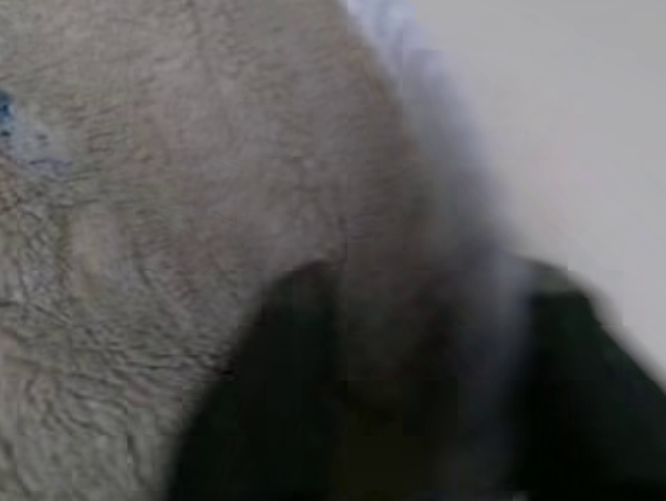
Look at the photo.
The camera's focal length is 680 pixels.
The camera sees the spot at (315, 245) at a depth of 9.7 centimetres.
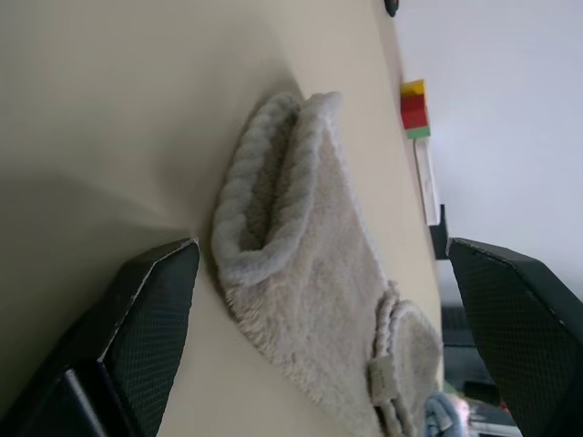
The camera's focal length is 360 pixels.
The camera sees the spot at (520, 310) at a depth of 6.9 centimetres.
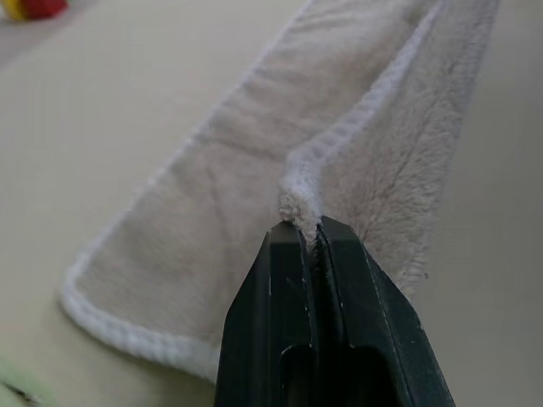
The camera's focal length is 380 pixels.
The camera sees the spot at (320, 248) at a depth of 7.8 centimetres.
